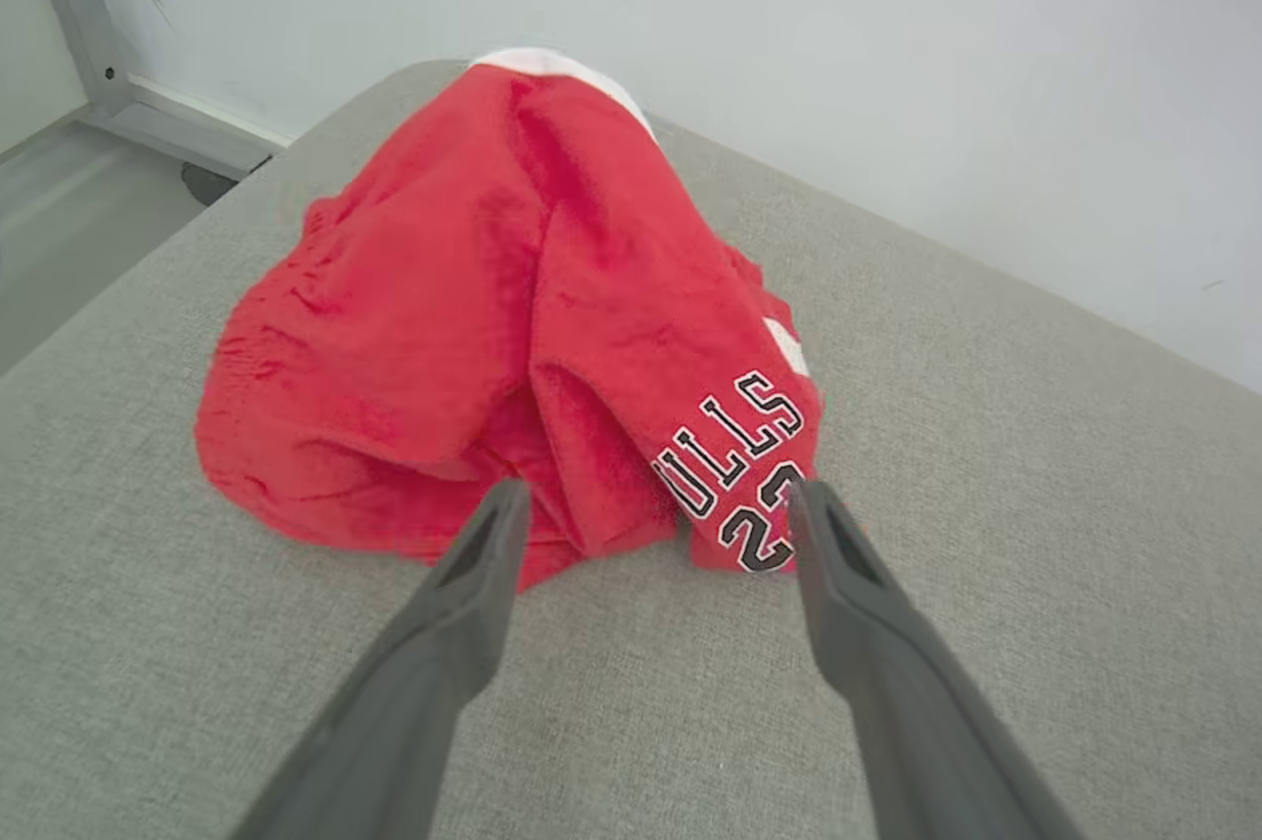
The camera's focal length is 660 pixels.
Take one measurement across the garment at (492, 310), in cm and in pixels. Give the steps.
Actual size ≈ 16.3 cm
Edge pixels: (277, 263), (814, 381)
Size in pixels = √((814 - 277)² + (381 - 263)²) = 550 px
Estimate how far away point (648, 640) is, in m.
0.213
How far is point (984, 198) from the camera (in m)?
0.553
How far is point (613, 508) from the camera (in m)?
0.189
